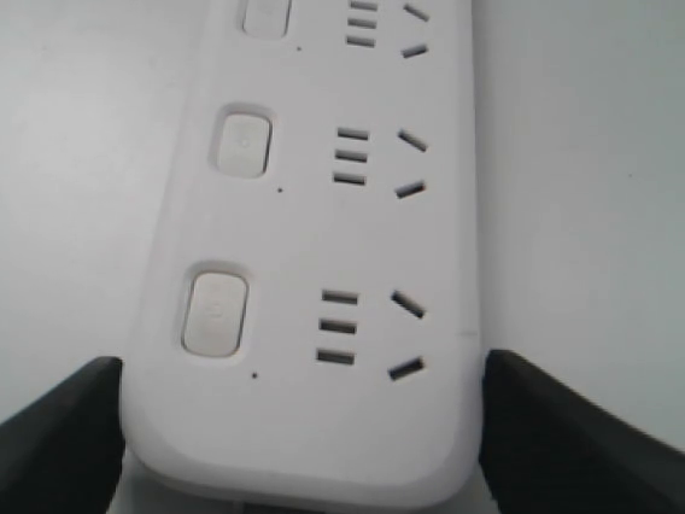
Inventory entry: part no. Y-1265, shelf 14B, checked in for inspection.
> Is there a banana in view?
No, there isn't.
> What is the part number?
The part number is Y-1265.
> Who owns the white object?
Can't tell from the photo.
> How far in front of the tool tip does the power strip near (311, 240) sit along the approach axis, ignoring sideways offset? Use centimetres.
1.8
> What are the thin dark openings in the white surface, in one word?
Slots
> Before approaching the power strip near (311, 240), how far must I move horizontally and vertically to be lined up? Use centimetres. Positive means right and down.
[0.1, -3.2]
